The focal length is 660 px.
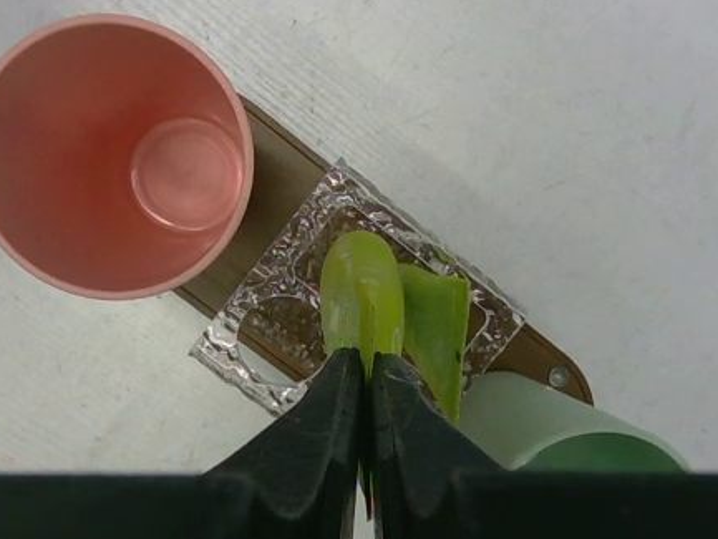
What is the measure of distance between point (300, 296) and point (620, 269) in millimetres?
212

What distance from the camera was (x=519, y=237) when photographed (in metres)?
0.371

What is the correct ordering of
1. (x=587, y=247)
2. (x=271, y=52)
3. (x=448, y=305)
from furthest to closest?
(x=587, y=247) → (x=271, y=52) → (x=448, y=305)

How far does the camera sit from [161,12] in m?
0.346

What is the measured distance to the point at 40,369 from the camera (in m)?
0.361

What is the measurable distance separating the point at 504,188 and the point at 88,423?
268 millimetres

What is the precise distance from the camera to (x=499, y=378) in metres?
0.332

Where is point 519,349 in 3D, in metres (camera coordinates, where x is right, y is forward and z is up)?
(0.087, 0.350, -0.043)

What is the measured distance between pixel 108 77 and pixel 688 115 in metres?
0.310

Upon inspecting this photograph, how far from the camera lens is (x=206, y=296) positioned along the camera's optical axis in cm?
33.9

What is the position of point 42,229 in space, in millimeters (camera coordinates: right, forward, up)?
(-108, 226, 14)

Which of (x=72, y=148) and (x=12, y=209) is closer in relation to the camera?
(x=12, y=209)

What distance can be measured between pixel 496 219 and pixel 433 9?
12.0 centimetres

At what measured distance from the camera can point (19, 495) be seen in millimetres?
33

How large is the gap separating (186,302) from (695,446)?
0.317 metres

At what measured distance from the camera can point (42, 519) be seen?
0.032 metres

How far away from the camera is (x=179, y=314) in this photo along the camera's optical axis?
1.191 ft

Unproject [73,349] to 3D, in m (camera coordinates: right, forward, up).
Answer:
(-0.157, 0.361, -0.044)

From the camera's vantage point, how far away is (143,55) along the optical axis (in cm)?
22.6

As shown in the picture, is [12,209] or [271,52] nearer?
[12,209]

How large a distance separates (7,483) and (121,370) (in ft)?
1.157

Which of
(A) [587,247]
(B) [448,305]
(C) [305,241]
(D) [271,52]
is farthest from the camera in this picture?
(A) [587,247]
